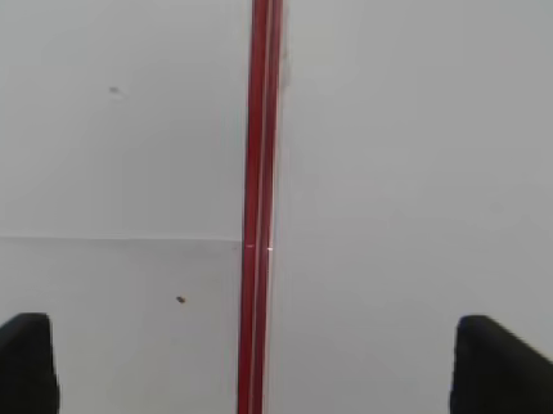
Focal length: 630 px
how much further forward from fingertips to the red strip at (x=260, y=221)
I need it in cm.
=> about 11.6 centimetres
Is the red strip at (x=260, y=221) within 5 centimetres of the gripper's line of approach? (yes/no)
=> yes
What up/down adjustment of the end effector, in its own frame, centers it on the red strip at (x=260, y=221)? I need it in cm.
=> down 2.4 centimetres
